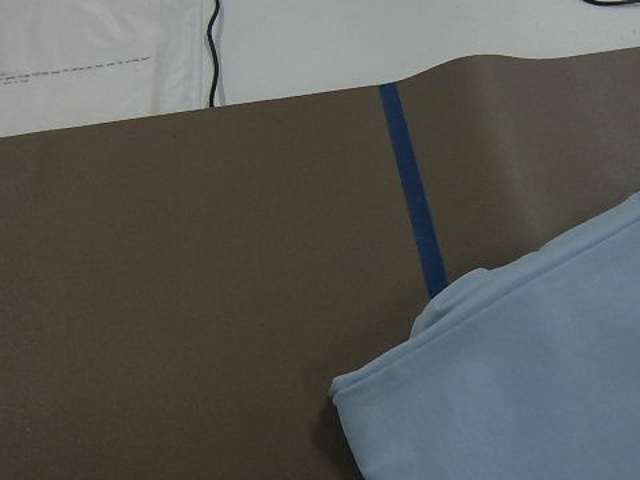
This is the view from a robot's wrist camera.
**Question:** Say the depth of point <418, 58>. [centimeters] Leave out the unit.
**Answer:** 50.7

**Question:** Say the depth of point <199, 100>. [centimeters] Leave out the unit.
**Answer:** 49.9

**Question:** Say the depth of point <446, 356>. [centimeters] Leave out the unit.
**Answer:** 25.6

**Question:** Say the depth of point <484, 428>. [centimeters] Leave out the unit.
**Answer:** 24.8

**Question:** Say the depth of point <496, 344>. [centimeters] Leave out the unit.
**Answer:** 26.0

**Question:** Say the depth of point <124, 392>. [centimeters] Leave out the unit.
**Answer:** 27.2

